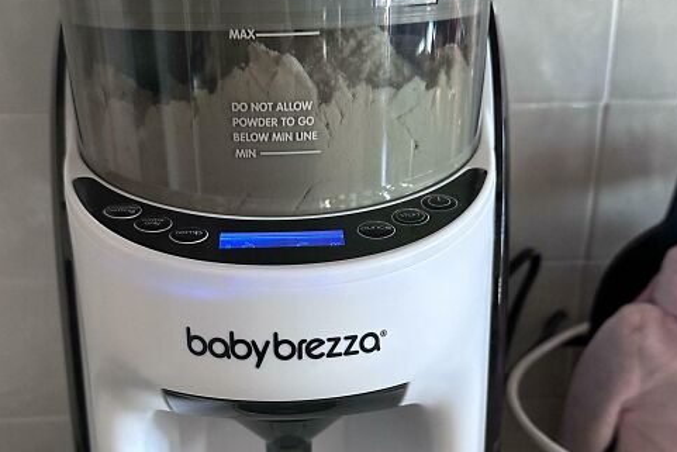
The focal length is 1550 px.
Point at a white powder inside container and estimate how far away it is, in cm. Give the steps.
Pixel: (279, 155)
Edges: (87, 144), (476, 110)
Size in the image = √((476 − 87)² + (144 − 110)²) = 390 px
Actual size ≈ 16.1 cm
Distance = focal length × actual size / size in the image = 1550 × 16.1 / 390 = 64.0 cm
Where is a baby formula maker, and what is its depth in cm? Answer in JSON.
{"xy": [287, 358], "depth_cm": 62.6}
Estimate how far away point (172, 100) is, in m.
0.636
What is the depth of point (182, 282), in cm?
62.0
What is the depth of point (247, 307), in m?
0.616
